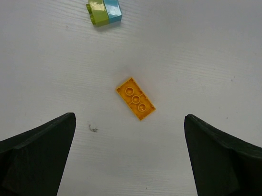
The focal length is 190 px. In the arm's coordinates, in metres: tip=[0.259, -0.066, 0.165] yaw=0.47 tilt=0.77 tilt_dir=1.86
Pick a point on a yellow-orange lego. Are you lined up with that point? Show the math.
Yellow-orange lego: pixel (135, 98)
Spot straight below the gripper: (116, 95)
Error right in the image ~ 0.029 m
Error up in the image ~ -0.005 m
Image right, in the arm's axes = (cos(yaw), sin(yaw)) = (cos(0.47), sin(0.47)) = (0.892, 0.453)
Image up, in the arm's axes = (-sin(yaw), cos(yaw)) = (-0.453, 0.892)
Move = error right * image right + error up * image up = 0.029 * (0.892, 0.453) + (-0.005) * (-0.453, 0.892) = (0.028, 0.009) m
Goal = tip + move = (0.259, -0.066) + (0.028, 0.009) = (0.287, -0.057) m
Distance to move = sqrt(0.028**2 + 0.009**2) = 0.029 m
Lined up (within 0.02 m)? 0.029 >= 0.02, so no
